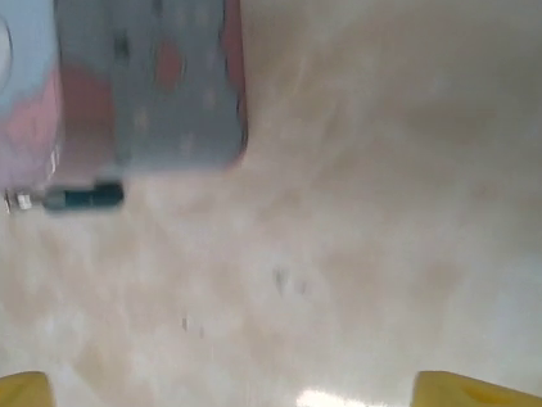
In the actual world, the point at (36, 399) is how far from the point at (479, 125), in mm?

119mm

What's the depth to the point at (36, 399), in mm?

84mm

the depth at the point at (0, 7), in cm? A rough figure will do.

13cm

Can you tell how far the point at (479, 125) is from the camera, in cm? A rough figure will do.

13cm

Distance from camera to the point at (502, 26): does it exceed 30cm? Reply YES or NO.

NO

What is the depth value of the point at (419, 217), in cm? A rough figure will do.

14cm

